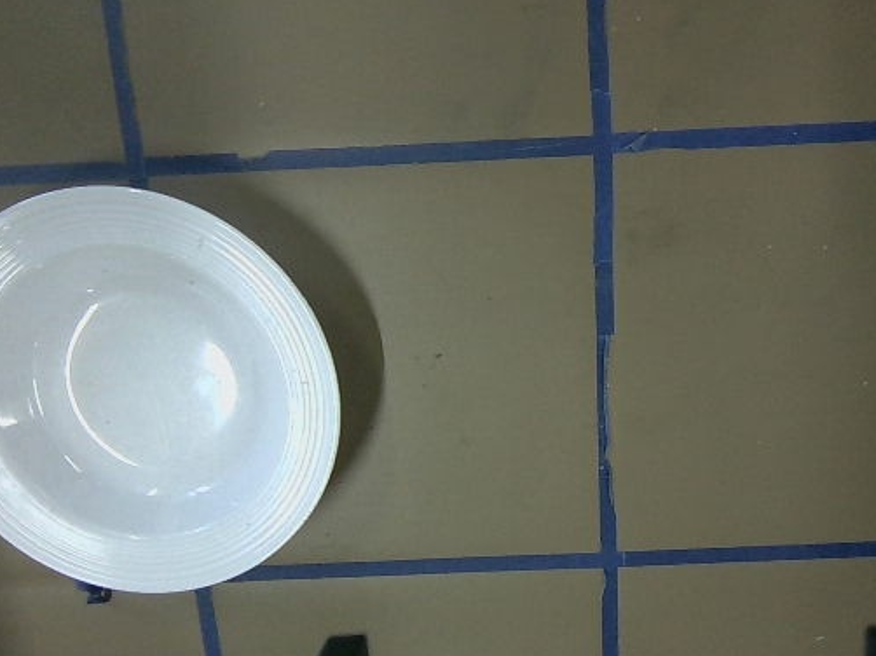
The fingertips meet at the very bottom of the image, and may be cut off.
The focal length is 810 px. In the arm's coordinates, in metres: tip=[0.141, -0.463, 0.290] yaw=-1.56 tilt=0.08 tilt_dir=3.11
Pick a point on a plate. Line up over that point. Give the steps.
Plate: at (156, 388)
Going straight down, the gripper lands at: (575, 359)
Gap right in the picture ~ -0.231 m
Gap up in the picture ~ -0.011 m
Picture right, in the arm's axes = (cos(yaw), sin(yaw)) = (cos(-1.56), sin(-1.56)) = (0.011, -1.000)
Picture up, in the arm's axes = (-sin(yaw), cos(yaw)) = (1.000, 0.011)
Move = gap right * picture right + gap up * picture up = -0.231 * (0.011, -1.000) + (-0.011) * (1.000, 0.011) = (-0.014, 0.231) m
Goal = tip + move = (0.141, -0.463) + (-0.014, 0.231) = (0.127, -0.232) m
Distance to move = sqrt((-0.014)**2 + 0.231**2) = 0.231 m
Already lined up (within 0.02 m)? 0.231 >= 0.02, so no
